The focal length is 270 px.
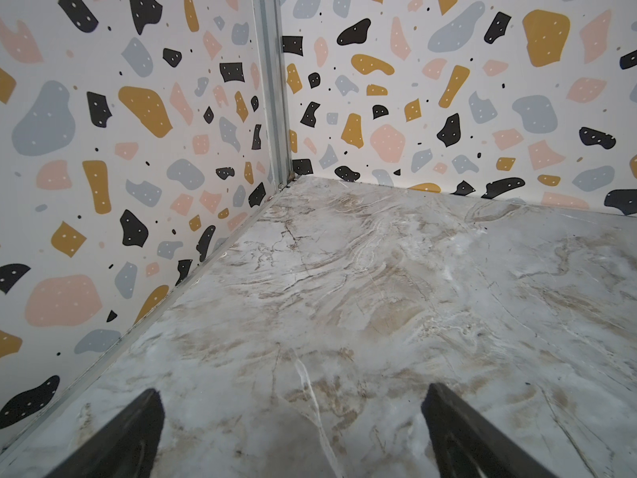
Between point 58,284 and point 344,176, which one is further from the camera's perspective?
point 344,176

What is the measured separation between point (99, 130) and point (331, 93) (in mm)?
348

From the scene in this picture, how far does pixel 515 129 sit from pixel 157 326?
51.9 centimetres

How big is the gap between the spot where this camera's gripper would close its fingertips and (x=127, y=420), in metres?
0.051

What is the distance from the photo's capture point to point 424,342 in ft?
0.774

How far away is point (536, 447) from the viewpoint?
17.8 centimetres

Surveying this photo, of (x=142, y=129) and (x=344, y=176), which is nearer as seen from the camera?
(x=142, y=129)

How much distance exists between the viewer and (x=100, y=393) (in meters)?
0.198

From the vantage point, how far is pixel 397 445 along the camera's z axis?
6.91 inches

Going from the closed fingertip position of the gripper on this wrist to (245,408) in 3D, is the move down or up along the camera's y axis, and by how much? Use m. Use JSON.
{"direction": "down", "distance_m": 0.064}

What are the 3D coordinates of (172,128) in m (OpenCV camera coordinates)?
(-0.184, -0.128, 0.323)

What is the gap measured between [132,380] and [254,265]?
15.8 centimetres

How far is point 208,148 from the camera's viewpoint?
383 mm

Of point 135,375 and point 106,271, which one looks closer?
point 135,375

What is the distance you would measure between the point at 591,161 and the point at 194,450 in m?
0.558

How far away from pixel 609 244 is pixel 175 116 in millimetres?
531

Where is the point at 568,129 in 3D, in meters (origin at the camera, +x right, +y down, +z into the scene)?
(0.328, -0.135, 0.399)

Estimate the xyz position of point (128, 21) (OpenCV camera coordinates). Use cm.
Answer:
(-19.1, -20.4, 26.0)

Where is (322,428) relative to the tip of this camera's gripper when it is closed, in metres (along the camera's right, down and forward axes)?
(0.012, 0.068, 0.091)

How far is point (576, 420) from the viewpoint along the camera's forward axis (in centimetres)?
19.1

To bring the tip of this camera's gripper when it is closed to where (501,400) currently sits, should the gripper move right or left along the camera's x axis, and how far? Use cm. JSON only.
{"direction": "right", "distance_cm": 13.9}

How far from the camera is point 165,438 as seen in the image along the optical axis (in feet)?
0.259

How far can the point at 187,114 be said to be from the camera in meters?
0.340

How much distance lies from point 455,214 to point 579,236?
0.131 meters

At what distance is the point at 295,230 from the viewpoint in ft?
1.239

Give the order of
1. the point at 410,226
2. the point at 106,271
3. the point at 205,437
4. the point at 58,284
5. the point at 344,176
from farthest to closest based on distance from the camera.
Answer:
the point at 344,176
the point at 410,226
the point at 106,271
the point at 58,284
the point at 205,437

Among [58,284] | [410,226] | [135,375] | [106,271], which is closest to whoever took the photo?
[135,375]
